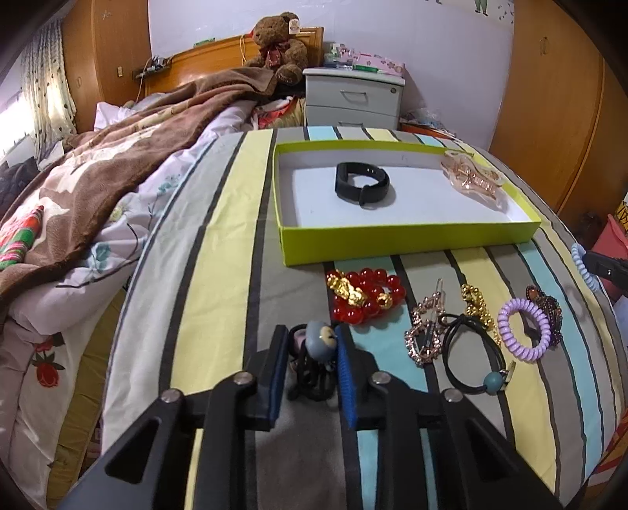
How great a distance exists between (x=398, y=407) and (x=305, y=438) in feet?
0.213

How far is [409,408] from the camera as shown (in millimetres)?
60

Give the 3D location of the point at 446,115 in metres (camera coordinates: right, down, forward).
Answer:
(0.780, -0.889, 1.012)

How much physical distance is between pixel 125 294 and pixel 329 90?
97.1 cm

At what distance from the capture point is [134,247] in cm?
32.3

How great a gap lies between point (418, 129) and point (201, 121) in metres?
1.006

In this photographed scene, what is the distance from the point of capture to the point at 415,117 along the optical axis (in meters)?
1.036

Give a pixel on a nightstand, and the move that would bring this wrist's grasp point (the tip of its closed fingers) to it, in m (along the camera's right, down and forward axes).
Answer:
(354, 98), offset (0.174, -0.718, 0.646)

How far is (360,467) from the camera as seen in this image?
8.9cm

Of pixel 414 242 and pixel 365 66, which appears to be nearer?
pixel 414 242

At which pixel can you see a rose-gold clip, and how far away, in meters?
(425, 334), 0.135 meters

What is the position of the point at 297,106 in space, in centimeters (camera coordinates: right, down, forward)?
(-5.7, -70.0, 86.0)

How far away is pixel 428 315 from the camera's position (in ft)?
0.478

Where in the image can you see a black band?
(361, 184)

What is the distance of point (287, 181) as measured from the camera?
0.241 m

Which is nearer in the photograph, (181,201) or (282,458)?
(282,458)

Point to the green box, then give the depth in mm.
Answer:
(408, 241), 166 mm

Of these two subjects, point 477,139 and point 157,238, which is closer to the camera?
point 157,238

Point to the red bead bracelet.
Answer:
(366, 294)

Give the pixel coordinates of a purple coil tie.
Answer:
[523,329]

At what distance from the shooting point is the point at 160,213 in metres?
0.365

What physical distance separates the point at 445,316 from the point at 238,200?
0.670 ft

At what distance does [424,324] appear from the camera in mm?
140
